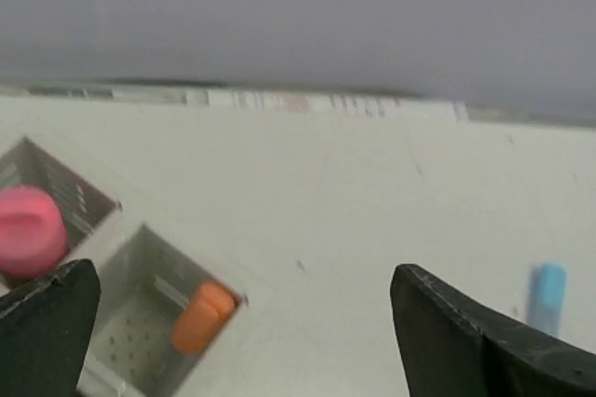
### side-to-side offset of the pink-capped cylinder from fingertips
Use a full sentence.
In the left-right direction, the pink-capped cylinder is displaced from the claw by 11.8 cm to the left.

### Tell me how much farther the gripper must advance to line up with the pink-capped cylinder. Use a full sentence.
Counting only the direction the gripper points, the pink-capped cylinder is ahead of the jaw tips by 8.5 cm.

